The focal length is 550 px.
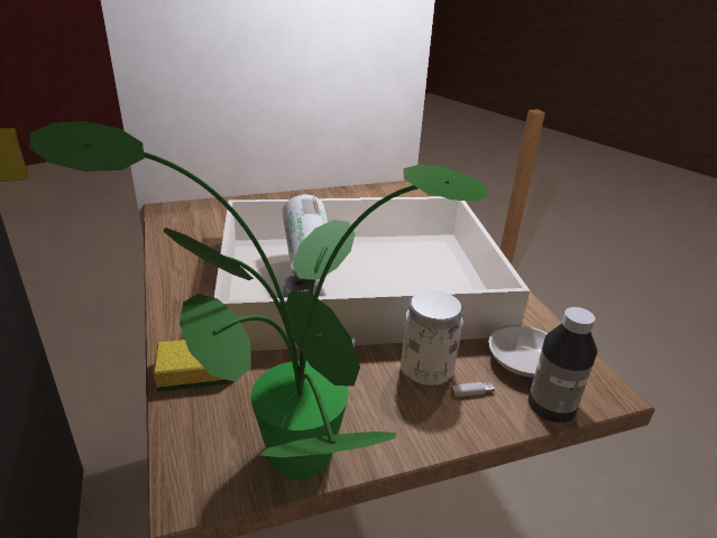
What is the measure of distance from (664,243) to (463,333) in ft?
7.340

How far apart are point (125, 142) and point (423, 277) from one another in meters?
0.559

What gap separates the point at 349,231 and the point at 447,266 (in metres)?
0.486

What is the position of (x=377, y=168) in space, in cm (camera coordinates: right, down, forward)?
(4.1, -21.5, 117.9)

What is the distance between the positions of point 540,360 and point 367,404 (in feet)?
0.655

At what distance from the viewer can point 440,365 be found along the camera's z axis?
0.638m

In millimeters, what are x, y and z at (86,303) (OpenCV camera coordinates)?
(-967, 122, 1960)

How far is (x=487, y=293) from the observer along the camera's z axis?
0.705m

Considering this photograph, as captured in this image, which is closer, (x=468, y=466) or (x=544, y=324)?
(x=468, y=466)

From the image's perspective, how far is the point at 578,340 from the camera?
57.1cm

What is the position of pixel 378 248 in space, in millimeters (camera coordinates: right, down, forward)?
(35, -36, 940)

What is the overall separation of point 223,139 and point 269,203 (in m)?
0.215

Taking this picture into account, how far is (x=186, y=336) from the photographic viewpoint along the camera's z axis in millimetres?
380

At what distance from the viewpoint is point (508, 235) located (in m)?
2.022

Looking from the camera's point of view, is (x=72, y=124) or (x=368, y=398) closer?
(x=72, y=124)

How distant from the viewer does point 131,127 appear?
3.210 ft

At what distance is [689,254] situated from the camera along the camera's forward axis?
2.472 meters

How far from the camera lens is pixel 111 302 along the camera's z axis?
6.469ft

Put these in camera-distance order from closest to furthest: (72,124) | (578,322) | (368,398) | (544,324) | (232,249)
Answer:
(72,124) → (578,322) → (368,398) → (544,324) → (232,249)

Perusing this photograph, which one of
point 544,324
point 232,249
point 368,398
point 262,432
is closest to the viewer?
point 262,432

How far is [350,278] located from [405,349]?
8.95 inches

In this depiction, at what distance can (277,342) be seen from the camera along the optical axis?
0.699 m
